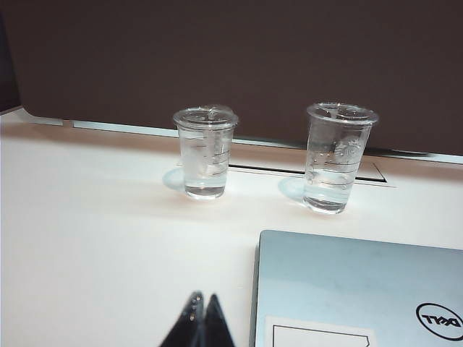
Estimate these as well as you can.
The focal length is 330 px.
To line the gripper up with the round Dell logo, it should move 18.7 cm to the right and 17.5 cm down.
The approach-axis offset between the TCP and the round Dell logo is 13.0 cm.
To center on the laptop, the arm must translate right.
